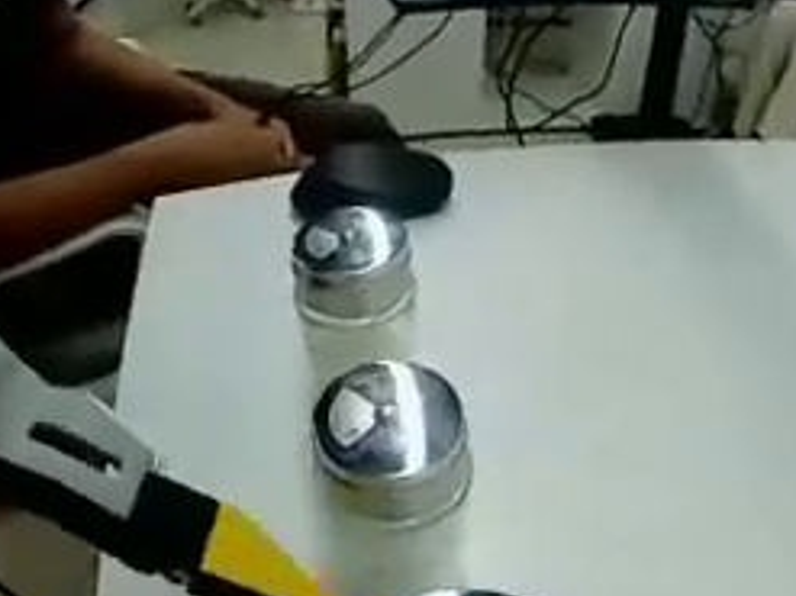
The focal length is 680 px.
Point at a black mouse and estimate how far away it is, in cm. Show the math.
Location: (385, 175)
Opposite edges: (301, 177), (453, 182)
Size in pixels = √((453 − 301)² + (182 − 177)²) = 152 px
True size ≈ 9.5 cm
Depth = focal length × true size ÷ size in pixels = 680 × 9.5 ÷ 152 = 42.5 cm
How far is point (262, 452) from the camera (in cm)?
28.5
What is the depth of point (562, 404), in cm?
31.0
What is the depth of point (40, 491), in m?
0.147
